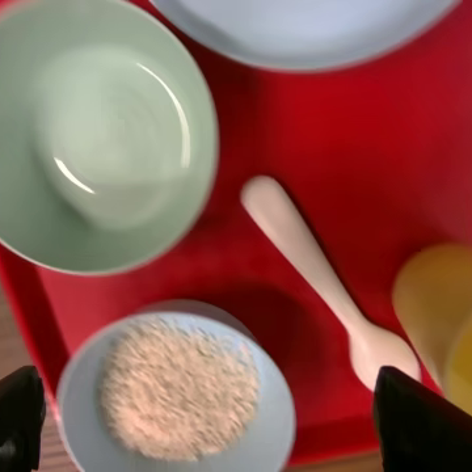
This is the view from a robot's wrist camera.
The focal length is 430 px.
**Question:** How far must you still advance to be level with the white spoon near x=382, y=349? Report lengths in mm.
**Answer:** Approx. 115mm.

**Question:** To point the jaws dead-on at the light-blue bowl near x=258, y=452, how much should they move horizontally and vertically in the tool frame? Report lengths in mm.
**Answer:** The gripper should go 26mm to the right and 129mm down.

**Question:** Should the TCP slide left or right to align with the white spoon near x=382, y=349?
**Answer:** Pretty sure it's right.

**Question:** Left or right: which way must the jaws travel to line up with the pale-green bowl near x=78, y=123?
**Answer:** Left, I think.

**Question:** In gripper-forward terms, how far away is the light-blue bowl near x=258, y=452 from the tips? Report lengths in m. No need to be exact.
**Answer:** Close to 0.08m.

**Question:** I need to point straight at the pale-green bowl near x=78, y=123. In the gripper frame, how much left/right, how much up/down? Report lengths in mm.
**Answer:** The in-plane displacement from the gripper axis to the pale-green bowl near x=78, y=123 amounts to 70mm to the left and 28mm up.

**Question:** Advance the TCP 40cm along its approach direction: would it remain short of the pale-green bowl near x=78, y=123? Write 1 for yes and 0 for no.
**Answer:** 0

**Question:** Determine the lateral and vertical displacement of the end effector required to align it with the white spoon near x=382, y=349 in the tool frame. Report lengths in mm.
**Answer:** The alignment correction needed for the white spoon near x=382, y=349 in the end effector's frame is 96mm to the right and 89mm down.

